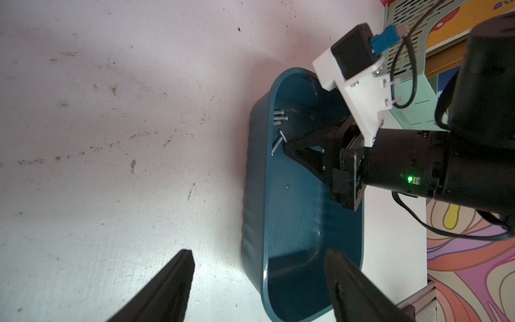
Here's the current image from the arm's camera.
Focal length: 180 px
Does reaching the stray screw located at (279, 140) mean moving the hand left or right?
Right
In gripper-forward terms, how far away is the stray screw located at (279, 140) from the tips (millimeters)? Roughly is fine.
168mm
